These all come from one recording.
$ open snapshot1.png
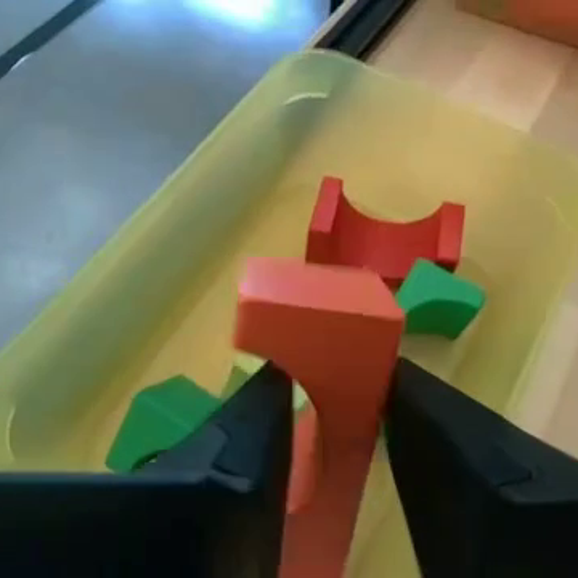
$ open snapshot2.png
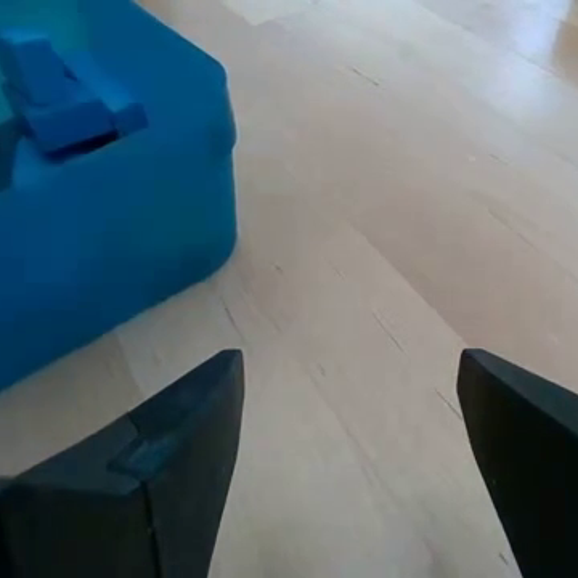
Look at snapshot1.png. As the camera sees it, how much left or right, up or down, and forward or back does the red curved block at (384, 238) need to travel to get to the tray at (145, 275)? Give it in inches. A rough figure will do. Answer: 4 in left, 1 in down, 2 in back
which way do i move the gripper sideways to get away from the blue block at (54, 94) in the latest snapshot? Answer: Right
